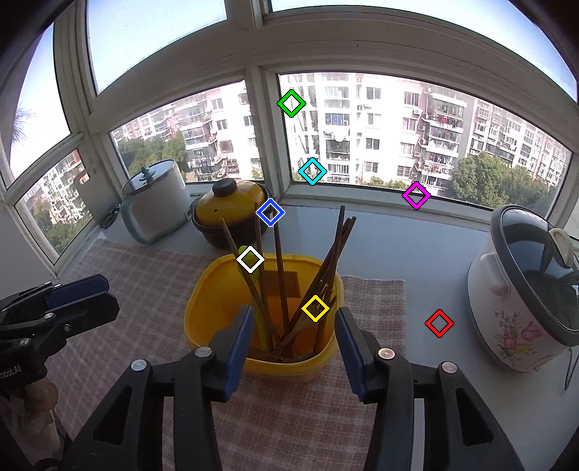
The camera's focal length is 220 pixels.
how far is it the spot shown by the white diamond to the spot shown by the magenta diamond 45.9 cm
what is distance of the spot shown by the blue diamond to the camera 40.1 cm
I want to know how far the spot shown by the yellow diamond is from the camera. 21.5 cm
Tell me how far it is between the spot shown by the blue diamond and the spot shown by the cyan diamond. 19.9 cm
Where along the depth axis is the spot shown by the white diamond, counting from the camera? 22.8 cm
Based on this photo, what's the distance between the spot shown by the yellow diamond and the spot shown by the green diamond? 42.4 cm
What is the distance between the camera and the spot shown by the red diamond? 28.6 cm
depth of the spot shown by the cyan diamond 52.3 cm
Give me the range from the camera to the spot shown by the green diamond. 40.5 cm
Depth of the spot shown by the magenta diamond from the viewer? 48.0 cm
